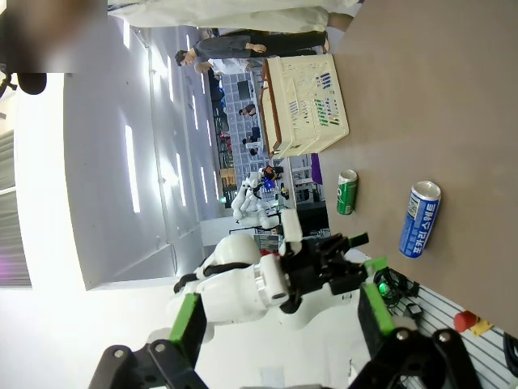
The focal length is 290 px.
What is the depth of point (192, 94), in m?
5.30
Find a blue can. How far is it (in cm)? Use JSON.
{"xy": [425, 194], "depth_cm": 41.0}
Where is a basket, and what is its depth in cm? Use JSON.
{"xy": [304, 119], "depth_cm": 77.1}
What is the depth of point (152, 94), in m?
3.74
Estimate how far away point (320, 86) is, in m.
0.77
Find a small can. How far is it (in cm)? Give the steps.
Pixel: (348, 178)
Endpoints: (345, 214), (348, 170)
Span in the image = sqrt((348 - 345)**2 + (214 - 170)**2) = 44 px
Physical span ~ 13.0 cm
Distance from the camera = focal length * physical span / span in the image = 290 * 13.0 / 44 = 85.7 cm
